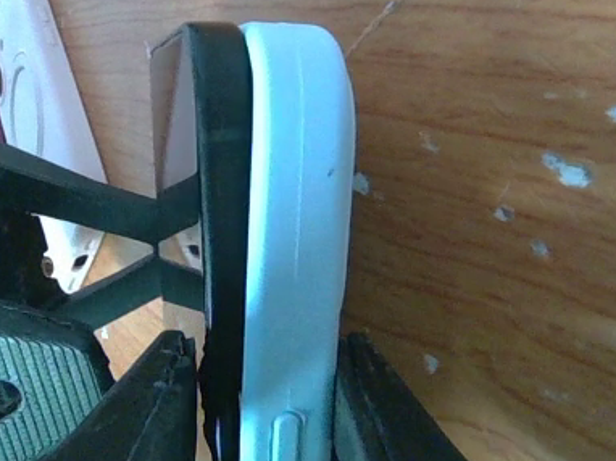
Q1. Counting the white case-like shell located at [39, 120] and the phone located at [297, 176], how many lie further right in the image than the phone located at [297, 176]: one or none?
[1] one
[2] none
A1. [2] none

Q2. Moving the white case-like shell located at [39, 120] the greatest distance sideways to touch a side border, which border, right or left, would it touch?
[1] left
[2] right
A2. [2] right

